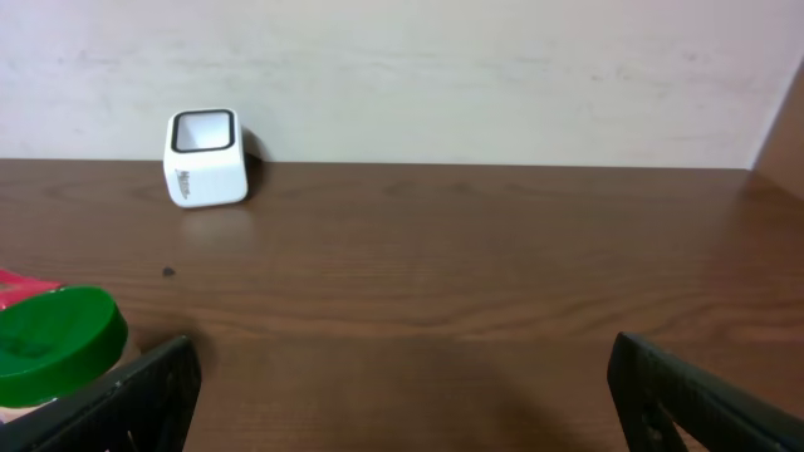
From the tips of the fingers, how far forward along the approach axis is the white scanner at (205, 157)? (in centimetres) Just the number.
38
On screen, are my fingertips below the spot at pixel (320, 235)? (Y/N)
Y
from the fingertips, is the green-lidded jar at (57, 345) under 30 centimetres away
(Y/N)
Y
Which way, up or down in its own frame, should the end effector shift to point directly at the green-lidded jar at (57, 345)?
down
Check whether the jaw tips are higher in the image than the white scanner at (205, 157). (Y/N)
N
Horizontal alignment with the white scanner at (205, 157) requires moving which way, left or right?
left
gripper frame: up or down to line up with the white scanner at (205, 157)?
down
